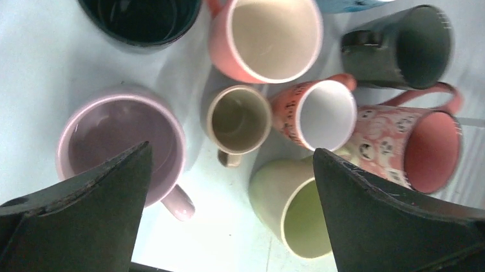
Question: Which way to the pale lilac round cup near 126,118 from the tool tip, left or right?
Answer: Left

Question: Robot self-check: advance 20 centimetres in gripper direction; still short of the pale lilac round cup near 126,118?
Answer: No

